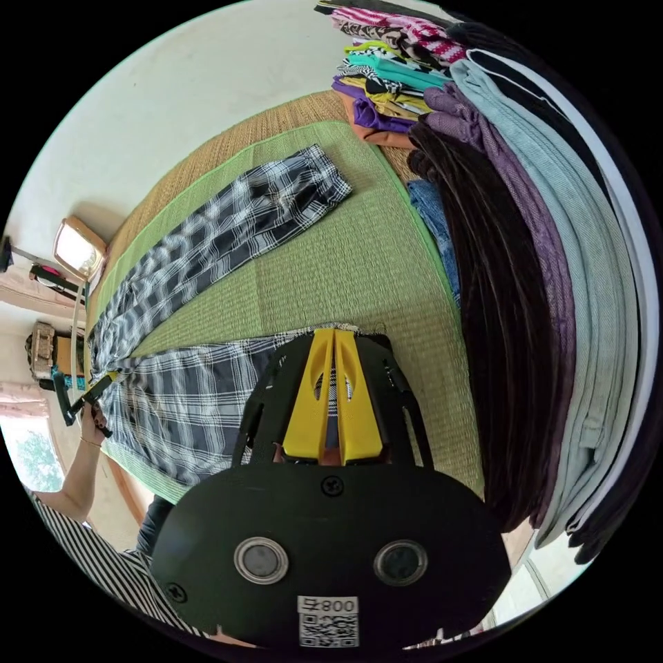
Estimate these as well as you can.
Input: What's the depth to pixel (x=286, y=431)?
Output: 6.3 centimetres.
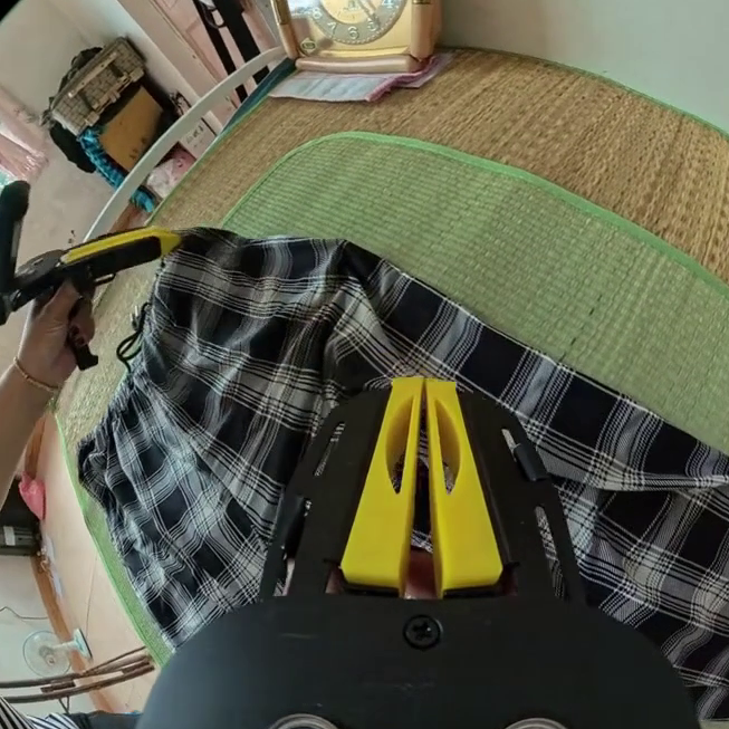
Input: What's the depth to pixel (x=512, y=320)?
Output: 19.2 centimetres.
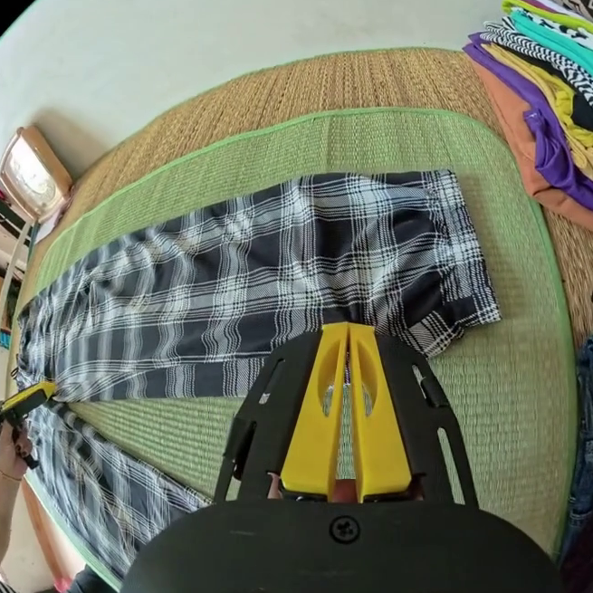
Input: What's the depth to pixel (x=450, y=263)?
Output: 14.0 centimetres.
